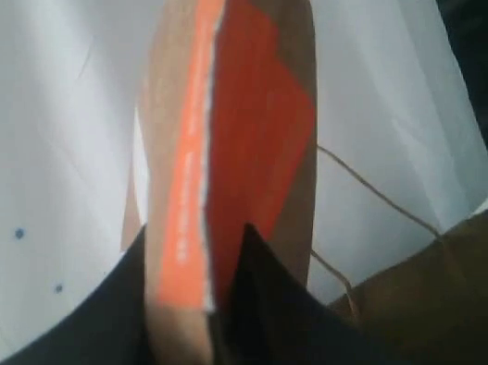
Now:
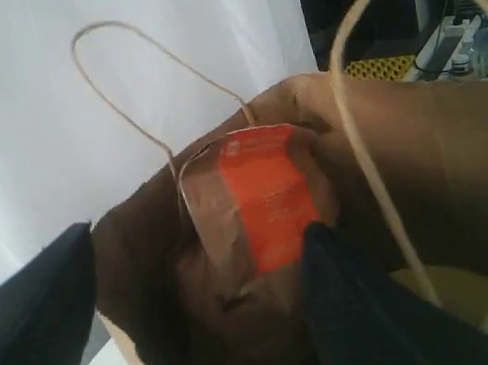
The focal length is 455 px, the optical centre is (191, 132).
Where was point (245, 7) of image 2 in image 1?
[404, 105]
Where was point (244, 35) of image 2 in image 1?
[403, 132]
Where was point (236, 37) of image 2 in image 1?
[394, 135]
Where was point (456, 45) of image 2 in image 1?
out of view
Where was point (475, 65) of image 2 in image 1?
out of view
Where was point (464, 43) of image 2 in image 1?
out of view
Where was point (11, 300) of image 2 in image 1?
on the gripper
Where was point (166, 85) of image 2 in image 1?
[322, 183]
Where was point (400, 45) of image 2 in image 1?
out of view
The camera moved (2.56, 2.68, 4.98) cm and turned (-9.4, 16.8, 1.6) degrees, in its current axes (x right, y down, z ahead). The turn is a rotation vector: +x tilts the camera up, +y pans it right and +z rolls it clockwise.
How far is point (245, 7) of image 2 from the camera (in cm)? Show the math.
In image 1: (404, 105)
Lens distortion: small
Corrected for the turn = (404, 105) rotated by (9.4, -16.8, -1.6) degrees = (258, 30)
Shift in y = 30 − 7 = 23 px
Pixels from centre = 30 − 132 = -102 px
Depth = (focal length × move down − pixels from centre × move ahead) / shift = (455 × 2.68 − (-102) × 4.98) / 23 = (1219.4 − (-507.96)) / 23 = 1727.36 / 23 = 75.1 cm
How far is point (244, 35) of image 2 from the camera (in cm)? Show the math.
In image 1: (403, 132)
Lens distortion: small
Corrected for the turn = (403, 132) rotated by (9.4, -16.8, -1.6) degrees = (257, 56)
Shift in y = 56 − 35 = 21 px
Pixels from centre = 56 − 132 = -76 px
Depth = (focal length × move down − pixels from centre × move ahead) / shift = (455 × 2.68 − (-76) × 4.98) / 21 = (1219.4 − (-378.48)) / 21 = 1597.88 / 21 = 76.1 cm
